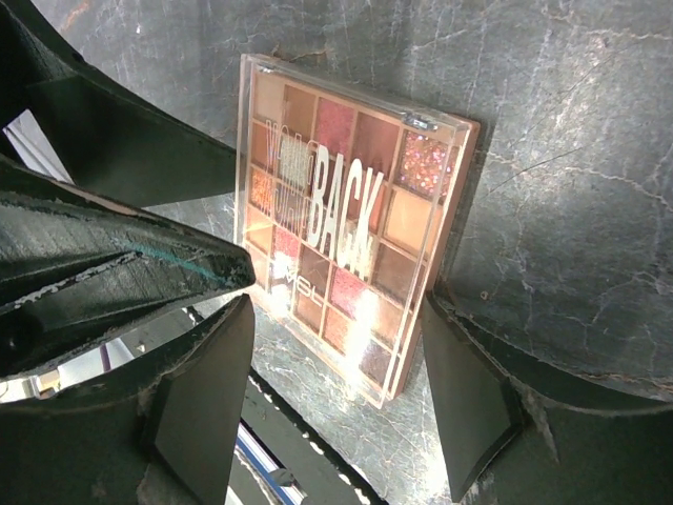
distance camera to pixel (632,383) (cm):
11.1
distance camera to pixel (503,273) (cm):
13.0
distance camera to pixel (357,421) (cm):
20.0
